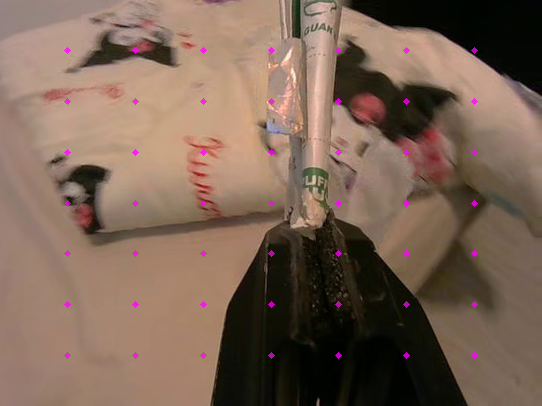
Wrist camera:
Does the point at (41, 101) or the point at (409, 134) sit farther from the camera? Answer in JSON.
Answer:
{"result": "point at (41, 101)"}
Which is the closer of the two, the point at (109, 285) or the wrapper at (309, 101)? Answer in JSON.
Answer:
{"result": "wrapper at (309, 101)"}
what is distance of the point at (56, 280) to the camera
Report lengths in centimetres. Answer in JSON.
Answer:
{"result_cm": 44.6}
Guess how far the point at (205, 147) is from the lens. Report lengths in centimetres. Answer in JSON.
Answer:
{"result_cm": 42.6}
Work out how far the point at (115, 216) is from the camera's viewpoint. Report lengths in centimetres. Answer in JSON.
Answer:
{"result_cm": 42.2}
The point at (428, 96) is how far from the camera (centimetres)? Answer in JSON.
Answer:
{"result_cm": 42.8}
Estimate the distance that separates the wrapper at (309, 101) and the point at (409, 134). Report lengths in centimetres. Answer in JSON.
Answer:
{"result_cm": 36.3}
